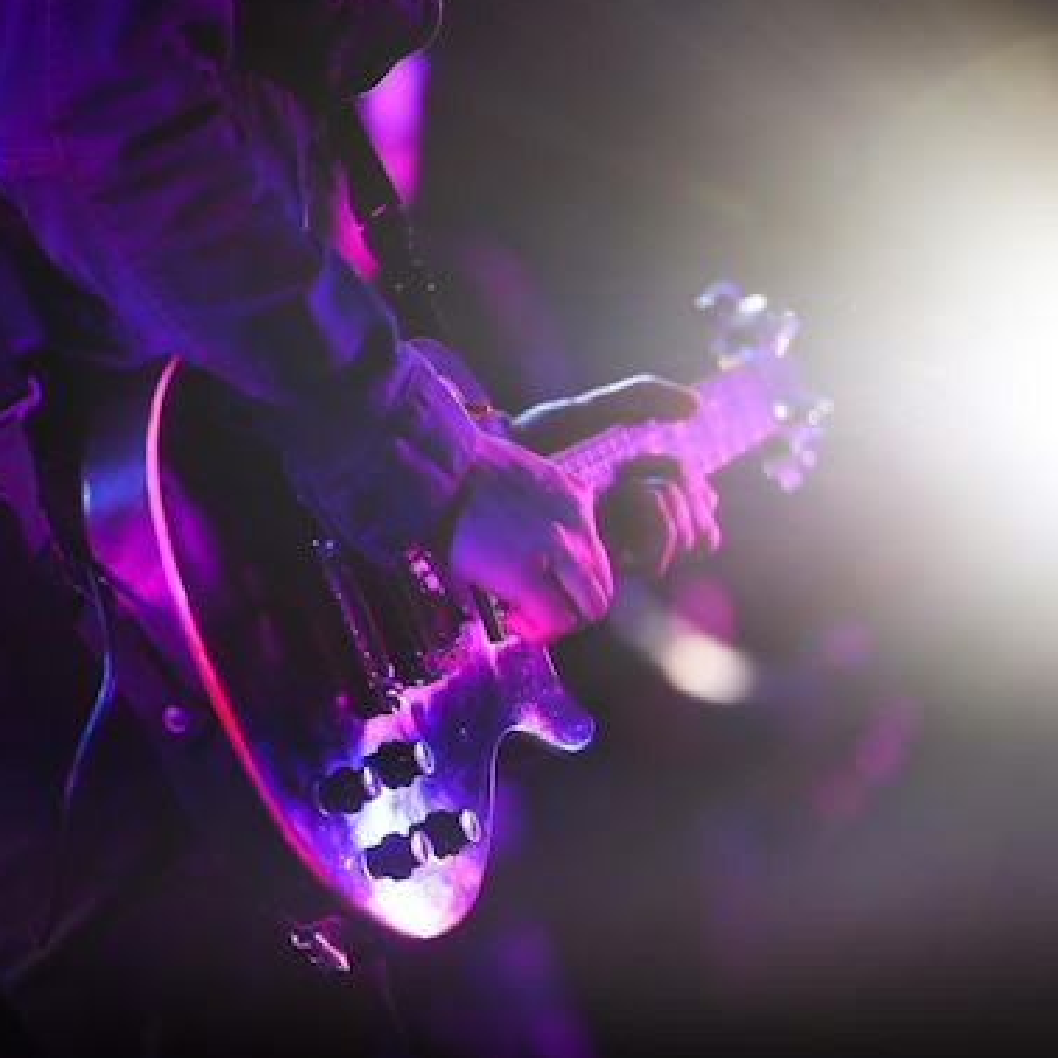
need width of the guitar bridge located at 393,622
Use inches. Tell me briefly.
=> About 3.1 in across.
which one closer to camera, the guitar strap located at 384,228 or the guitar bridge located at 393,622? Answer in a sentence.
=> The guitar bridge is closer to the camera.
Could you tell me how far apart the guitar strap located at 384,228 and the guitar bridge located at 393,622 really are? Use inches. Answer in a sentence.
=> It comes to 19.4 in.
